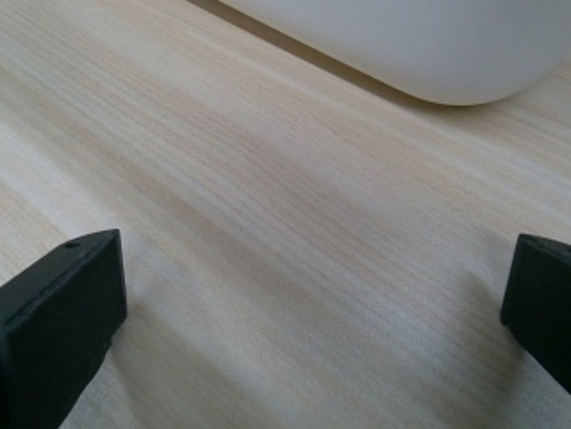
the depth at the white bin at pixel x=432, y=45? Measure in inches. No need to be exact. 4 in
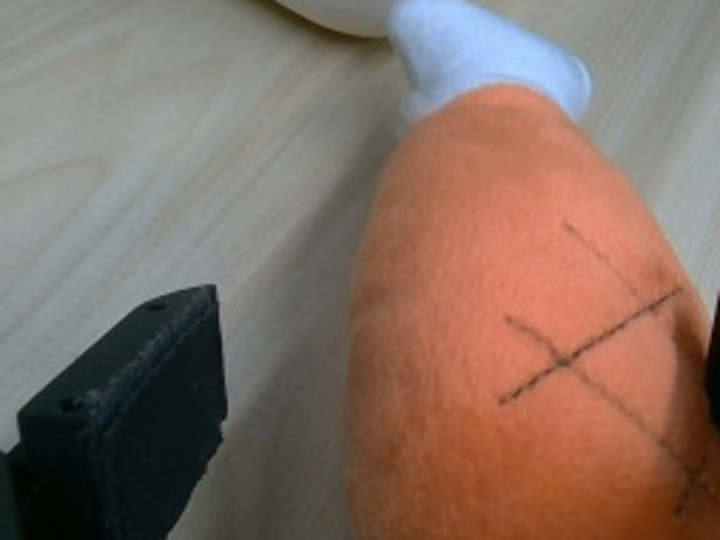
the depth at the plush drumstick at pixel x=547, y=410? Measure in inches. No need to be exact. 3 in
